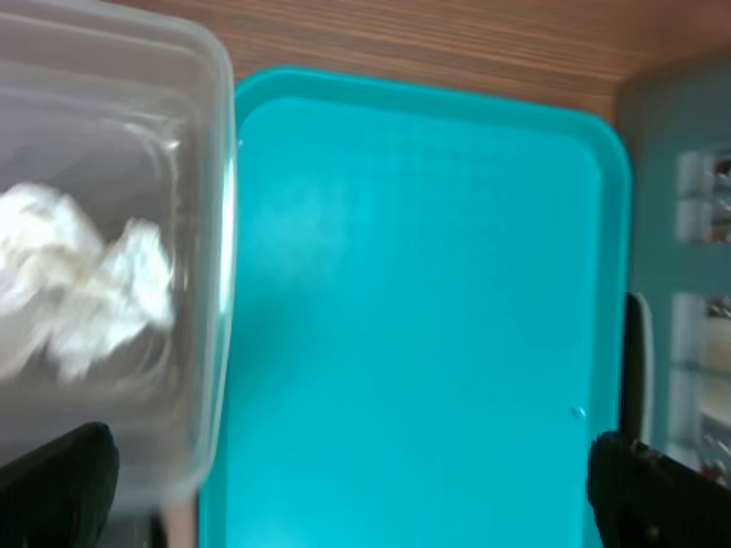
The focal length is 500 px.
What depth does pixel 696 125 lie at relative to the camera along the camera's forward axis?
0.33 meters

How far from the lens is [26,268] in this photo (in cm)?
21.5

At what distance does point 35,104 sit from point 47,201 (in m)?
0.08

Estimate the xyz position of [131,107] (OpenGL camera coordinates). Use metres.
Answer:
(-0.130, 0.093, -0.271)

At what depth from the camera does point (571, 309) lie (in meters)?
0.38

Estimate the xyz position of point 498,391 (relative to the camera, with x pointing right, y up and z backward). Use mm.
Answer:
(96, -85, -358)

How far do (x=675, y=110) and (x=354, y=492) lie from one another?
34.0 centimetres

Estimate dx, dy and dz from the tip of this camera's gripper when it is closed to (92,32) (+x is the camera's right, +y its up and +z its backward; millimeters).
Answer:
(-104, 128, -94)

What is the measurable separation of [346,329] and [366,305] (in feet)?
0.07

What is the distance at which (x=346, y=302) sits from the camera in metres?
0.32

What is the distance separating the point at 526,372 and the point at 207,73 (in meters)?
0.29

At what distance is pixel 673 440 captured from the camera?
34.6 cm

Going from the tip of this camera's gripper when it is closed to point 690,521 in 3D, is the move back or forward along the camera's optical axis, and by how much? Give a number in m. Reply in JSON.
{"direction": "back", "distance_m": 0.026}

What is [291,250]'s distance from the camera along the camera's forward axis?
1.002ft

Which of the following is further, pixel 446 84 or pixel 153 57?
pixel 446 84

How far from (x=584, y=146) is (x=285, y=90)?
22.7cm

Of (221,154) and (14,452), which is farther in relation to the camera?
(14,452)

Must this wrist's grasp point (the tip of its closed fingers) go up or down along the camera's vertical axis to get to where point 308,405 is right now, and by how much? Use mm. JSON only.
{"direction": "down", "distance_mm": 49}

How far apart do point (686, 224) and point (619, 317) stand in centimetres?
8.1

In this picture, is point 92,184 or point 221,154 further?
point 92,184

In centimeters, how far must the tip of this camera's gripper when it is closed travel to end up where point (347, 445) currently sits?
23.9

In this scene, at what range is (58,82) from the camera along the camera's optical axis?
0.843ft

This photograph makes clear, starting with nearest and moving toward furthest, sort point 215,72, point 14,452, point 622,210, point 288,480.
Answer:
point 215,72
point 14,452
point 288,480
point 622,210

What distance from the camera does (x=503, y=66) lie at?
35.5 centimetres

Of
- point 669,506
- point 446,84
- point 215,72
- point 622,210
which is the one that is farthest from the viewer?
point 622,210

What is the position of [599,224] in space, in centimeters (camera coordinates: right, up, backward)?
(17.9, 3.8, -38.2)

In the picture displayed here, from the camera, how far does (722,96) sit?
1.035ft
